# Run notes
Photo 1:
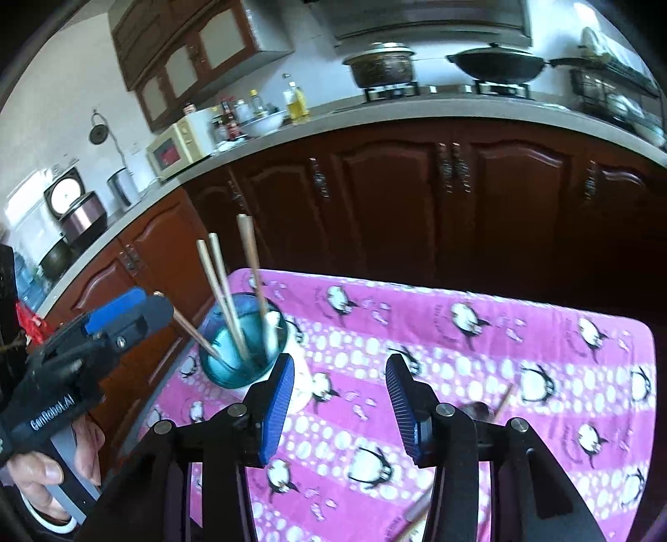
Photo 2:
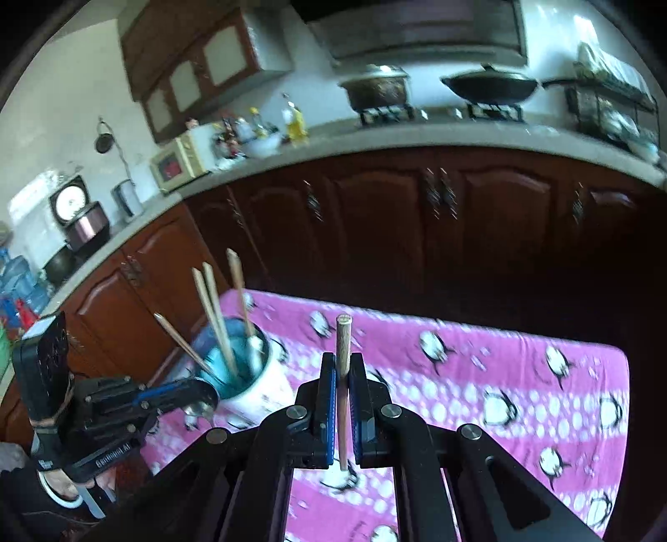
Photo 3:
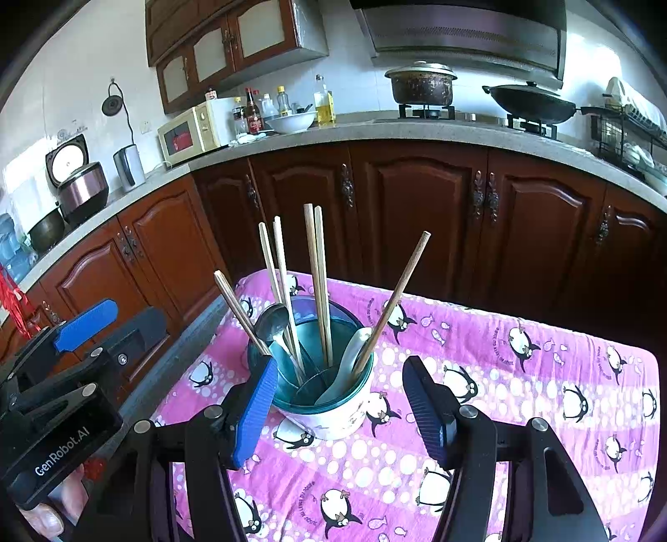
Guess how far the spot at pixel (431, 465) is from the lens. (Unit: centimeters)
The spot at pixel (431, 465) has a depth from the camera of 23.3 centimetres.
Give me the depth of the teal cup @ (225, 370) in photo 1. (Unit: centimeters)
The camera depth at the teal cup @ (225, 370) in photo 1 is 30.3 centimetres.
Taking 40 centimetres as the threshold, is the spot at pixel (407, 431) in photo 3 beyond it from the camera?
No
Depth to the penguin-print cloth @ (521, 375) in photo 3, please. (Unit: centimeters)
The distance from the camera to the penguin-print cloth @ (521, 375) in photo 3 is 27.6 centimetres.
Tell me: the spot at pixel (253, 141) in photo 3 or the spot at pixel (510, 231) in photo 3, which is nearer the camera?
Checking the spot at pixel (253, 141) in photo 3 against the spot at pixel (510, 231) in photo 3, the one with less depth is the spot at pixel (510, 231) in photo 3.
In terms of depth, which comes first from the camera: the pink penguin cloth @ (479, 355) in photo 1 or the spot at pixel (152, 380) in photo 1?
Between the pink penguin cloth @ (479, 355) in photo 1 and the spot at pixel (152, 380) in photo 1, the one closer to the camera is the pink penguin cloth @ (479, 355) in photo 1.
